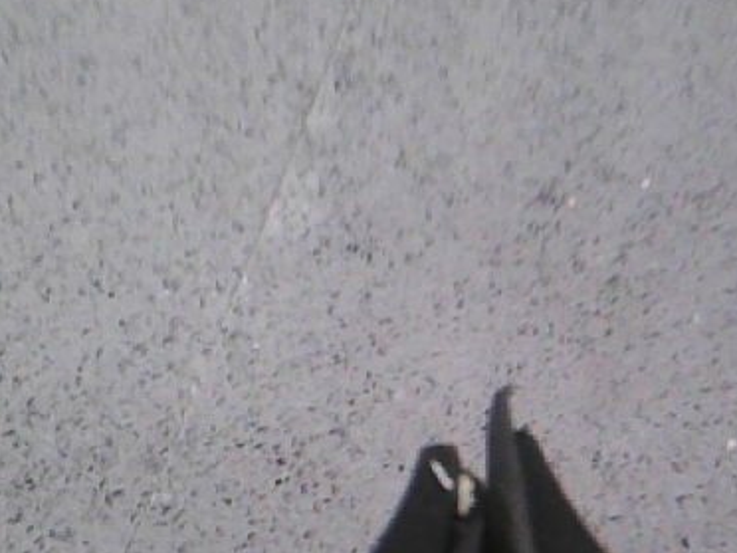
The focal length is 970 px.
depth of the point at (668, 141) = 12 in.
camera range to the point at (373, 280) = 11 in.
distance from the point at (72, 540) to the point at (573, 260) = 6 in.
the point at (274, 385) depth (from camera) = 11 in.
depth of the point at (662, 290) = 11 in.
